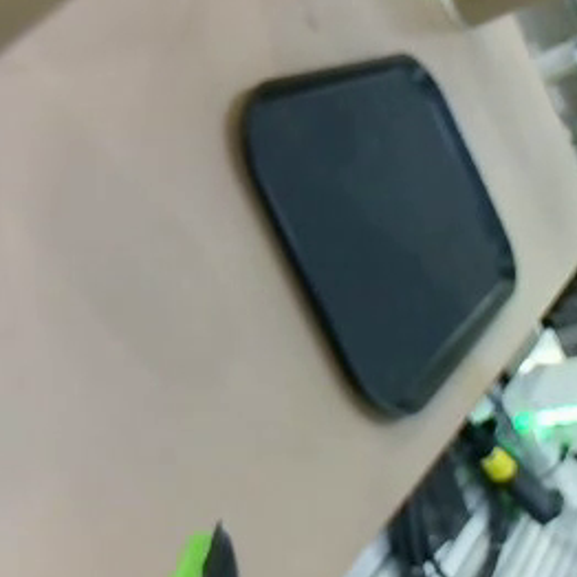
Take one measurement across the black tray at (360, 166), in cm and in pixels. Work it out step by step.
Real span ≈ 26.4 cm
Edges: (318, 74), (453, 366)
Apparent span = √((453 - 318)² + (366 - 74)²) = 322 px
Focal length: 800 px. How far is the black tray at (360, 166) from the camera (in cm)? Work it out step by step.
Depth = focal length × real span / apparent span = 800 × 26.4 / 322 = 65.6 cm
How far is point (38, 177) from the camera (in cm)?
38.6
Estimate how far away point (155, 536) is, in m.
0.377
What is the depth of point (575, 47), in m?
2.224
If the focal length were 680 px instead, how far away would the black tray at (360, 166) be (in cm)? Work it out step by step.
Depth = focal length × real span / apparent span = 680 × 26.4 / 322 = 55.8 cm
